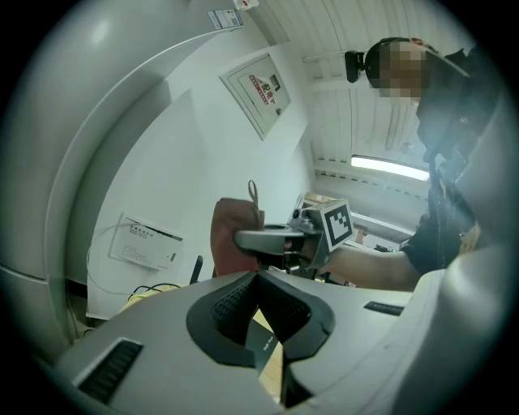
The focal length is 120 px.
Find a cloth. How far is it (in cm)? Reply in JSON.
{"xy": [233, 215], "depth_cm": 17.3}
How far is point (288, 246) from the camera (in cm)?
17.4
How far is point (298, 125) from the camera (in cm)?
107.1
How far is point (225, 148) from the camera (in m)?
0.611
